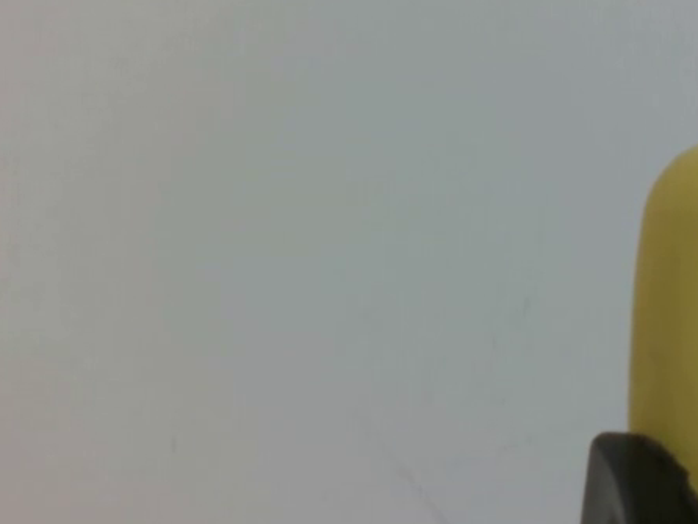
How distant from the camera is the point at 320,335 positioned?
27.9cm

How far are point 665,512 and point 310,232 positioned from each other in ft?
0.636

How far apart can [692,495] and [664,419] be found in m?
0.025

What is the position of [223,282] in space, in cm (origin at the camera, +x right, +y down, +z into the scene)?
(-3.6, 0.6, 26.8)

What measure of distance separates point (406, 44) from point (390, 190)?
1.76 inches

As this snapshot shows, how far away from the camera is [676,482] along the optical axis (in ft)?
0.320

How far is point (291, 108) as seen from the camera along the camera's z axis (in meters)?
0.275

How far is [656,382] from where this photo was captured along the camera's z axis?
0.391 ft

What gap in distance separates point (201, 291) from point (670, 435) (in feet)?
0.567

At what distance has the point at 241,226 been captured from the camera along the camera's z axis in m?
0.268

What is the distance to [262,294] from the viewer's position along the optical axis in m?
0.271

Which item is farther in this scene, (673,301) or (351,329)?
(351,329)

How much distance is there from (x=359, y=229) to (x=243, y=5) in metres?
0.073

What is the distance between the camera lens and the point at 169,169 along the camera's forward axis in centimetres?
26.6

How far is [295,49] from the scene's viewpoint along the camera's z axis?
0.275 metres

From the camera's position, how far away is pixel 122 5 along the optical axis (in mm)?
264

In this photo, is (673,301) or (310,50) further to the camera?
(310,50)

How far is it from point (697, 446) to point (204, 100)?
18.3cm

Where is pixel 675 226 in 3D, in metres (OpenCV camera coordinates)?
(0.040, -0.004, 0.118)

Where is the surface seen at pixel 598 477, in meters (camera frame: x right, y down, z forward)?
(0.028, 0.025, 0.108)
